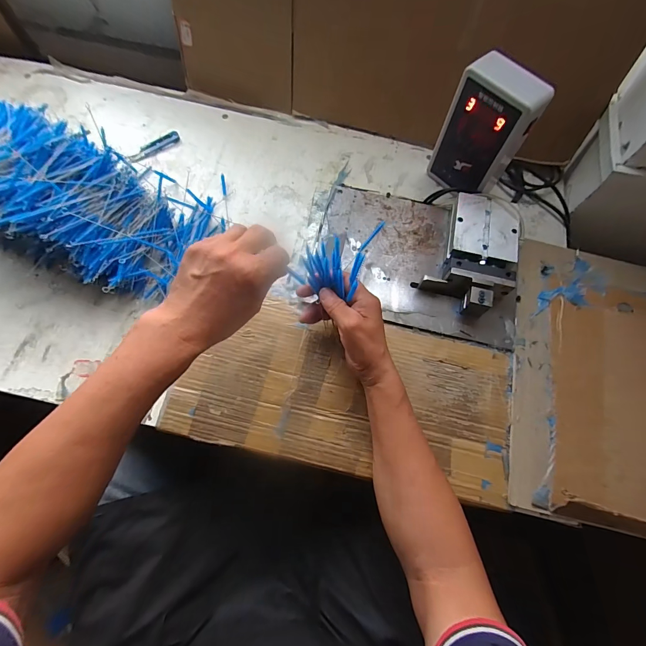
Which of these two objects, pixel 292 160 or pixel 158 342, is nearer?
pixel 158 342

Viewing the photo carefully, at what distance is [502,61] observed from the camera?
442mm

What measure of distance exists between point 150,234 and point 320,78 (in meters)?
0.409

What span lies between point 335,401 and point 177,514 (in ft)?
0.906

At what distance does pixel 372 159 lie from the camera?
61.8cm

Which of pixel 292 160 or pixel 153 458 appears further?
pixel 292 160

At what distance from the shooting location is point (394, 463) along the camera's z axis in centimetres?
37.5

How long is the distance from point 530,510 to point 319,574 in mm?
297

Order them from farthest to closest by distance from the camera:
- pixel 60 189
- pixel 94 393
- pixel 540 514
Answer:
1. pixel 60 189
2. pixel 540 514
3. pixel 94 393

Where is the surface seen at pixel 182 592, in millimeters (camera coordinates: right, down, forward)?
(-179, 346, 424)

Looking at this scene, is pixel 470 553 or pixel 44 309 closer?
pixel 470 553

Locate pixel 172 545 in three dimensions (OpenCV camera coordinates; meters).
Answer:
(-0.202, 0.302, 0.449)

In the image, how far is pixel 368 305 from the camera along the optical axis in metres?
0.395

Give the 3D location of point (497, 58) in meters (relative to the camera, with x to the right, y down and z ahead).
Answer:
(0.232, -0.350, 0.445)

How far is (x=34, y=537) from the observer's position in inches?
9.81

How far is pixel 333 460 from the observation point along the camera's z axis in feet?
1.395

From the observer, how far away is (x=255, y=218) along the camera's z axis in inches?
22.36

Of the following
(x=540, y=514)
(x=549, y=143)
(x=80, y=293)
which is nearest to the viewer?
(x=540, y=514)

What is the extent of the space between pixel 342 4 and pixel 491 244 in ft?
1.437

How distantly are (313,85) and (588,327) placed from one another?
61.7cm

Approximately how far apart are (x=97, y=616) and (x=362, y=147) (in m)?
0.793

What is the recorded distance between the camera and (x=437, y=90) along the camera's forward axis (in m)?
0.584

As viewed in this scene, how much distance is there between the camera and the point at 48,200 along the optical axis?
0.441m
